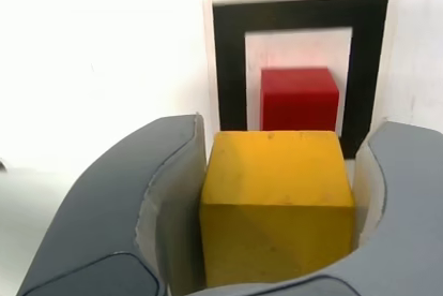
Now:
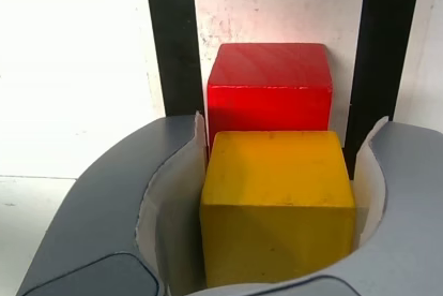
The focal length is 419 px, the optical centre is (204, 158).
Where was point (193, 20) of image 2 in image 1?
[243, 55]
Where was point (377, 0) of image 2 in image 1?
[359, 40]
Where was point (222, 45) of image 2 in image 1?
[261, 70]
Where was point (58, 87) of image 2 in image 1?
[143, 101]
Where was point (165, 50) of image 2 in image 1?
[222, 74]
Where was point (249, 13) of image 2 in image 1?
[280, 49]
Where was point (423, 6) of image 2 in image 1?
[387, 44]
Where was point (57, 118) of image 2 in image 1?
[138, 124]
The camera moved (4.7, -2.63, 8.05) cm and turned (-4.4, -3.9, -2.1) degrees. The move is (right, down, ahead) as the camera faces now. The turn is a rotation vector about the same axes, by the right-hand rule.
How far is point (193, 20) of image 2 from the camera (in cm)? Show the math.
Match in image 1: (243, 55)
Lens distortion: small
Without the rotation = (243, 55) rotated by (4.4, 3.9, 2.1) degrees = (278, 21)
Disparity in x = 278 - 193 = 85 px
Pixels from centre = 278 - 204 = 74 px
Depth = (focal length · move right - pixels from centre · move ahead) / disparity = (419 · 4.7 - 74 · 8.05) / 85 = (1969.3 - 595.7) / 85 = 1373.6 / 85 = 16.2 cm
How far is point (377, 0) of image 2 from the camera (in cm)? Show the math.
Match in image 1: (359, 40)
Lens distortion: small
Without the rotation = (359, 40) rotated by (4.4, 3.9, 2.1) degrees = (402, 7)
Disparity in x = 402 - 377 = 25 px
Pixels from centre = 402 - 204 = 198 px
Depth = (focal length · move right - pixels from centre · move ahead) / disparity = (419 · 4.7 - 198 · 8.05) / 25 = (1969.3 - 1593.9) / 25 = 375.4 / 25 = 15.0 cm
